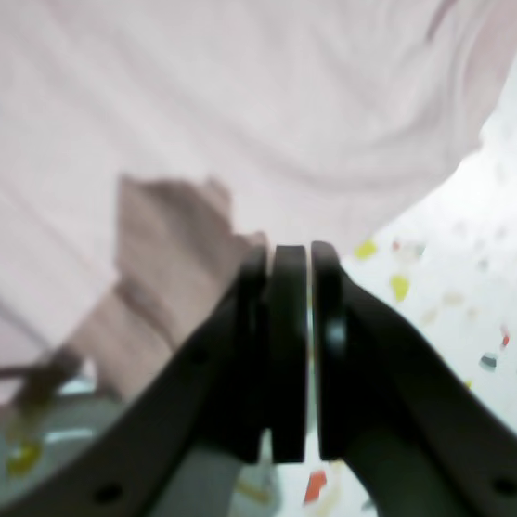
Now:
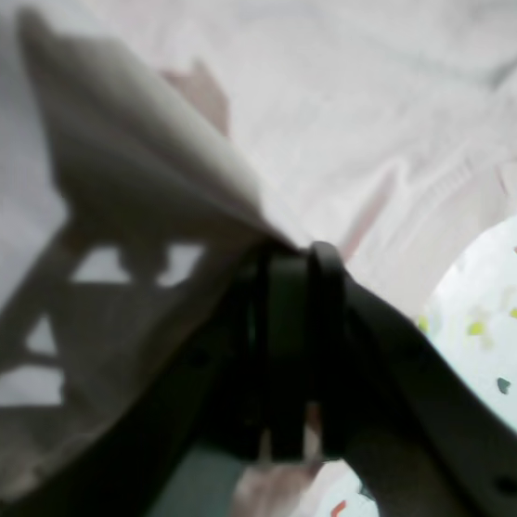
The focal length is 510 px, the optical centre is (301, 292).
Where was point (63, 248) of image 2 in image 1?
out of view
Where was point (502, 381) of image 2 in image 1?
out of view
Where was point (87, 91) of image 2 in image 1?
out of view
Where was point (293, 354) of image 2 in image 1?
on the gripper
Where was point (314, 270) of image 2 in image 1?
on the gripper
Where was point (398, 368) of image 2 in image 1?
on the gripper
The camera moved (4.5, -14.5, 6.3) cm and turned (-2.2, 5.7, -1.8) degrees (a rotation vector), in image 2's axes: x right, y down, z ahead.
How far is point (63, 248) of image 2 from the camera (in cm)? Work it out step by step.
Match in image 1: out of view, so can't triangulate
Estimated depth ≈ 12.8 cm
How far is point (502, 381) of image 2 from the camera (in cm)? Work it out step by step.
Match in image 1: out of view, so can't triangulate
Estimated depth ≈ 22.6 cm
